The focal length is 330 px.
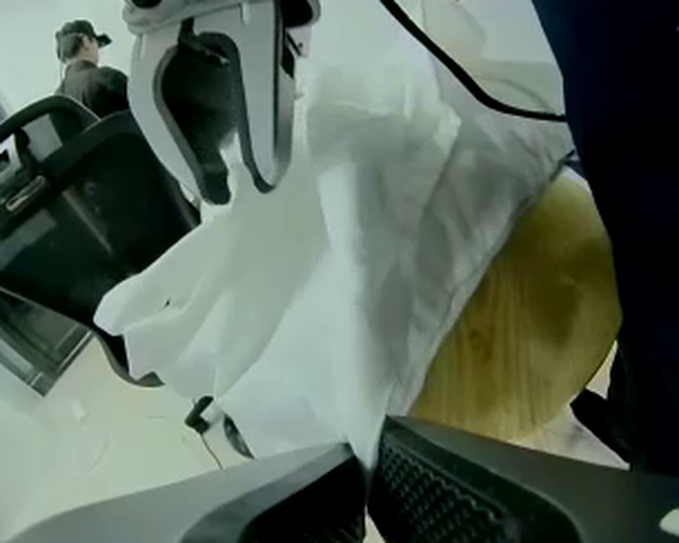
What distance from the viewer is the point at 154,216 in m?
0.724

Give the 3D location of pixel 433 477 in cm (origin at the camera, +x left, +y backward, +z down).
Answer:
(-2.3, -7.5, 5.2)

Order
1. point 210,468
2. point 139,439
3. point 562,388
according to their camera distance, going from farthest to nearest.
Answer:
point 139,439 → point 210,468 → point 562,388

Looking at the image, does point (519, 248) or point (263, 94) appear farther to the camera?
point (519, 248)

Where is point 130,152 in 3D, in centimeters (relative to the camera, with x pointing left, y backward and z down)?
(42.0, -59.7, -23.3)

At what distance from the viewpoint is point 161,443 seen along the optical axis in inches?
51.51

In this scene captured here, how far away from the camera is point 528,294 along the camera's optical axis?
1.110 ft

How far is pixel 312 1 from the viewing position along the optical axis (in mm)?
167

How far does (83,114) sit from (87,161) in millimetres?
121

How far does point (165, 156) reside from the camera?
17.4 centimetres

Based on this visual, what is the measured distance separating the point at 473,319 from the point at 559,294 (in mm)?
100

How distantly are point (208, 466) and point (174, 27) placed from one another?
1385 mm

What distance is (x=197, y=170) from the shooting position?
0.175 meters

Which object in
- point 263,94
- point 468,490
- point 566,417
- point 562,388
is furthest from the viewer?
point 566,417

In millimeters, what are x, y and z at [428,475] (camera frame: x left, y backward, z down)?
(-22, -77, 52)

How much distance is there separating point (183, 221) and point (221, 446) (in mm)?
904

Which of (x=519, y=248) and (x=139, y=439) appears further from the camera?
(x=139, y=439)

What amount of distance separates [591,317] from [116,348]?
1.045 meters

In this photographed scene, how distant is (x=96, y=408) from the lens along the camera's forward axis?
1.643 meters

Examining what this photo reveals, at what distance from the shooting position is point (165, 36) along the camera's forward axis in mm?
152

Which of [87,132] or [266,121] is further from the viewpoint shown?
[87,132]

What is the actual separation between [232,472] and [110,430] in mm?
1970

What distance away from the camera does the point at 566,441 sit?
29.27 inches
